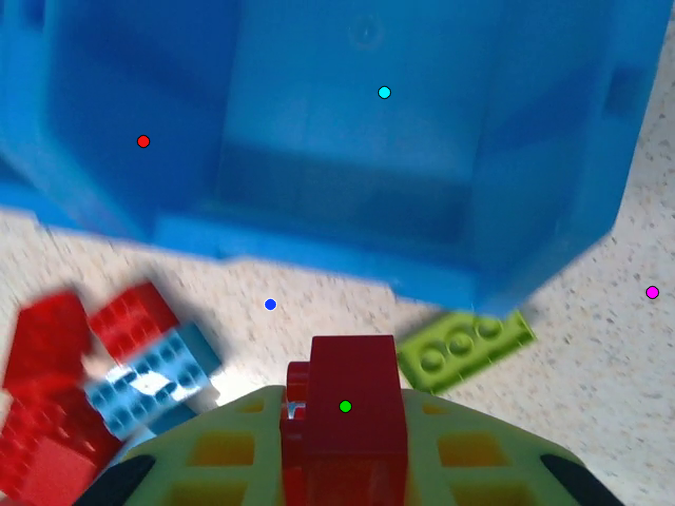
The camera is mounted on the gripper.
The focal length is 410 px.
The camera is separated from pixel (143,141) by 145 millimetres.
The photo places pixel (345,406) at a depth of 74 millimetres.
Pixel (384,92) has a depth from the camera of 200 millimetres.
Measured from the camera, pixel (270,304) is 220 millimetres away.
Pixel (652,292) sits 198 millimetres from the camera.
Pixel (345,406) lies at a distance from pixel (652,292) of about 195 millimetres.
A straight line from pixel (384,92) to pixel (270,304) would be 122 millimetres long.
